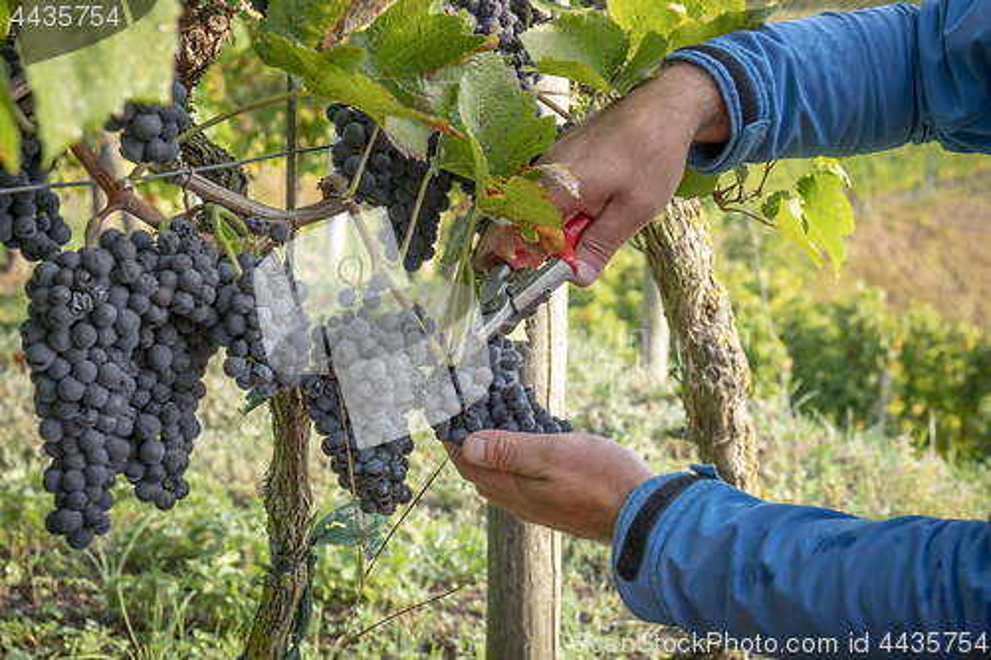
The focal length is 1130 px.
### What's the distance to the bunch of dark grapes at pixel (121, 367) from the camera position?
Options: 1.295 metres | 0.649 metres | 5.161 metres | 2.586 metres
0.649 metres

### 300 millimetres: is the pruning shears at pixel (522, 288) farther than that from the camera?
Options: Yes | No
Yes

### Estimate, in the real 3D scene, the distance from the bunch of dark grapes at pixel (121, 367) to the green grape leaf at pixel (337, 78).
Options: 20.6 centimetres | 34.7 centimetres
20.6 centimetres

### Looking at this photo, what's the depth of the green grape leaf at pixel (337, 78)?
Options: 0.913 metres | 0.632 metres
0.632 metres

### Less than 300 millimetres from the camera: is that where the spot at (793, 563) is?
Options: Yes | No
No

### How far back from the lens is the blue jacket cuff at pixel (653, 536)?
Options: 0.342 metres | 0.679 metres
0.679 metres

